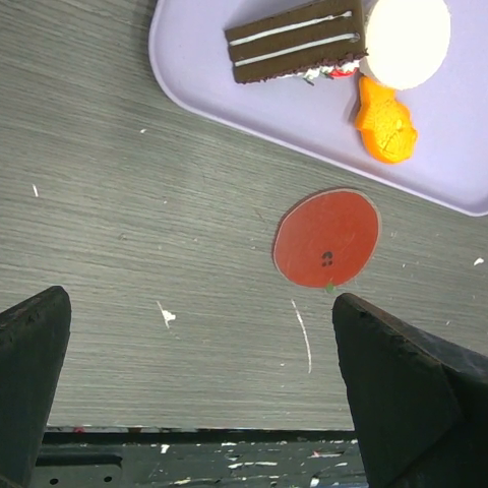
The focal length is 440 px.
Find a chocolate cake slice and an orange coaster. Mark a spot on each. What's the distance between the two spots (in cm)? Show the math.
Chocolate cake slice: at (306, 41), depth ≈ 22.6 cm
Orange coaster: at (327, 234), depth ≈ 32.0 cm
Difference in the image plane ≈ 10.4 cm
Depth difference = 32.0 − 22.6 = 9.4 cm
Distance = √(difference in the image plane² + depth difference²) = √(10.4² + 9.4²) = 14.0 cm
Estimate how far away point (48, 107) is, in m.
0.232
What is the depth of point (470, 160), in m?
0.332
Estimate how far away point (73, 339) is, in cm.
29.1
